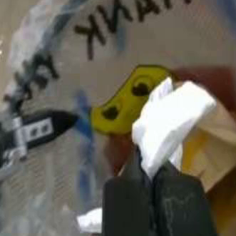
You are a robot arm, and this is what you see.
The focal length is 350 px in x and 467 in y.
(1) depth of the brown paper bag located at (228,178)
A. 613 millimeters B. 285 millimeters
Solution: B
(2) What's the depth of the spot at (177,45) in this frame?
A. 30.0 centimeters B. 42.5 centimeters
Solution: A
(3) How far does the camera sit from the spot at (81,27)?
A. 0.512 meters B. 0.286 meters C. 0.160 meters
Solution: B
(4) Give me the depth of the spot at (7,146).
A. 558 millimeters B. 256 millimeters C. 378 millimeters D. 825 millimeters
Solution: B
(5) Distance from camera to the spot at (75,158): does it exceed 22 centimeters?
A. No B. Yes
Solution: B
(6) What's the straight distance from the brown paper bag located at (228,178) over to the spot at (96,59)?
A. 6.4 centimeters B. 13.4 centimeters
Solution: B
